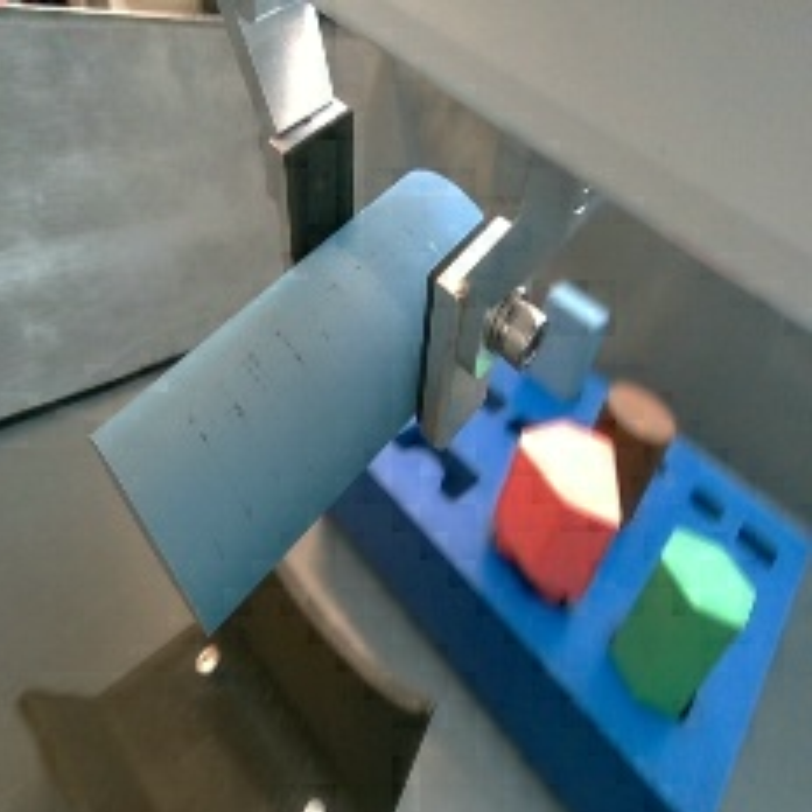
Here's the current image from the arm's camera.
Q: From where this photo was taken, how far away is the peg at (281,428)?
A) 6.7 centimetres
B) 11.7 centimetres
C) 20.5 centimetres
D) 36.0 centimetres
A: B
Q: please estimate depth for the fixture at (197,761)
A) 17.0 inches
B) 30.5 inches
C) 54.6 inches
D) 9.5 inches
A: D
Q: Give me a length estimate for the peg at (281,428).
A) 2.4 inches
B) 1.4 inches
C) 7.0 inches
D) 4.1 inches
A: D
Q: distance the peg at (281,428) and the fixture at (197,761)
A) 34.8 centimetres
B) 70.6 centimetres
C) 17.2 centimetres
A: C
